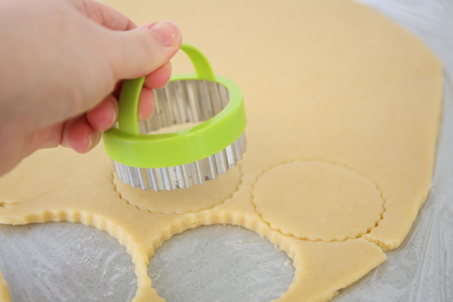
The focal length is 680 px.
The width across the cookie cutter works out to 2.8 inches.
The true width of the green plastic handle seen at (179, 139) is 2.7 inches.
